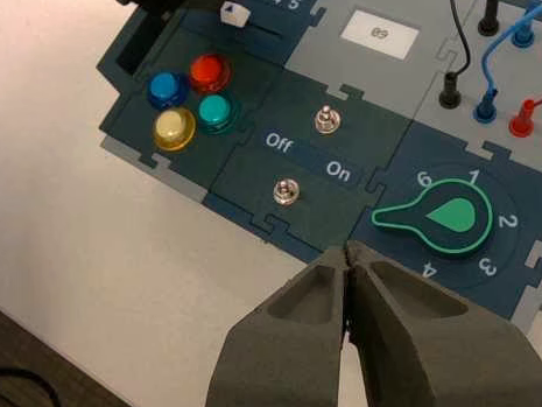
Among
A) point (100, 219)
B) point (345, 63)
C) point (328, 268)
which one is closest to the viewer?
point (328, 268)

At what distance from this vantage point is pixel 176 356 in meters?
0.410

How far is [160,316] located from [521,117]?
314mm

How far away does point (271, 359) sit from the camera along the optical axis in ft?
0.252

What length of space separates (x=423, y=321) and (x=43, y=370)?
4.732ft

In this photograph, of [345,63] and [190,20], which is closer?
[345,63]

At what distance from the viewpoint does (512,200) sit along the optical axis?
0.274 meters

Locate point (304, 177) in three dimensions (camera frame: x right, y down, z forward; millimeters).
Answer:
(22, -17, 319)

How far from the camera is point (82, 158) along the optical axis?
19.53 inches

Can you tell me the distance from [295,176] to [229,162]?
0.161 ft

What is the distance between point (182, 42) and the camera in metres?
0.381

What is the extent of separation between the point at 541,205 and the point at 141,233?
1.063ft

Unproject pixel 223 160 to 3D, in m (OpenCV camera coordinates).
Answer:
(-0.032, -0.030, 0.341)

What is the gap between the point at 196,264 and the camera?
42.6 cm

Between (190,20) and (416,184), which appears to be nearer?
(416,184)

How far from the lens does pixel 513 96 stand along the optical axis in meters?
0.289

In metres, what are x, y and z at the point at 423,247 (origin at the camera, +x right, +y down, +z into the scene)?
(0.089, 0.026, 0.282)

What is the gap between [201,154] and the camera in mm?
348

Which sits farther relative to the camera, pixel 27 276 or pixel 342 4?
pixel 27 276

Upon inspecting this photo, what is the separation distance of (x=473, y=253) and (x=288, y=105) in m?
0.154

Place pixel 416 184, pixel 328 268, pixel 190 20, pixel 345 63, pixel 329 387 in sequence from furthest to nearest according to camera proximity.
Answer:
pixel 190 20
pixel 345 63
pixel 416 184
pixel 328 268
pixel 329 387

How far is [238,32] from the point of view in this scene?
0.367m

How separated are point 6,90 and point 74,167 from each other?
0.143m
